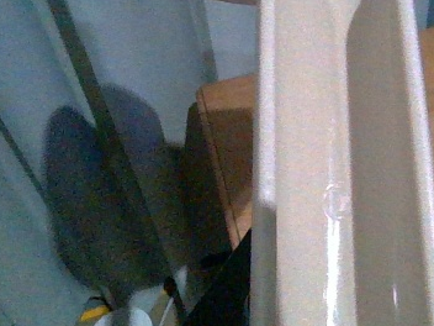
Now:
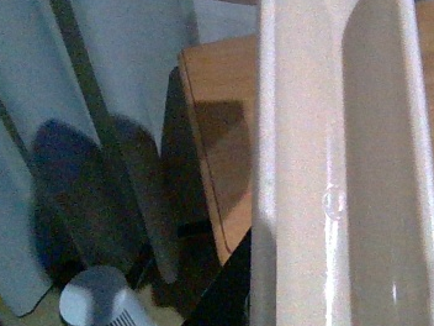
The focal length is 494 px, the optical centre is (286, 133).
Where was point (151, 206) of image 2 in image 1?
[174, 244]
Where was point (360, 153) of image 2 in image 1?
moved
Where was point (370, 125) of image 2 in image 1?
moved
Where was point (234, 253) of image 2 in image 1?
on the gripper
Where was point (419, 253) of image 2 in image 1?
on the gripper
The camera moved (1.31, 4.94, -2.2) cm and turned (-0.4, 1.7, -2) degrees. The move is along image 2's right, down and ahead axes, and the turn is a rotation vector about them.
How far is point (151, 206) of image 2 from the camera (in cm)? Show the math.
Match in image 1: (174, 244)
Lens distortion: small
Corrected for the turn = (174, 244) rotated by (0.4, -1.7, 2) degrees = (155, 237)
Parallax in y = 237 − 206 = 31 px
Pixels from centre = 237 − 133 = 104 px
Depth = (focal length × move down − pixels from centre × move ahead) ÷ parallax = (494 × 4.94 − 104 × (-2.2)) ÷ 31 = (2440.36 − (-228.8)) ÷ 31 = 2669.16 ÷ 31 = 86.1 cm
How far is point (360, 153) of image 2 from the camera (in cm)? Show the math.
Match in image 1: it moved, so can't triangulate
Estimated depth ≈ 9.6 cm
